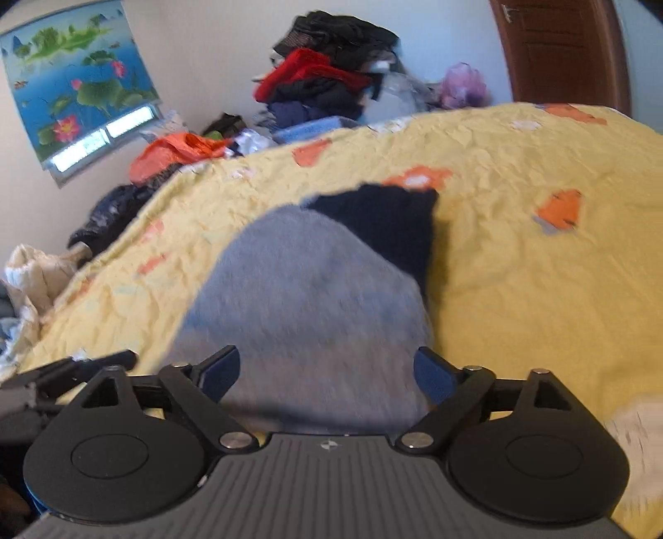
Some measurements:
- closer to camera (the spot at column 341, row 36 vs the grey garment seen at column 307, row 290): The grey garment seen at column 307, row 290
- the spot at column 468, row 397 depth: 7.2 cm
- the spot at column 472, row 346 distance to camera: 17.4 cm
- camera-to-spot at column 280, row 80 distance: 152.0 cm
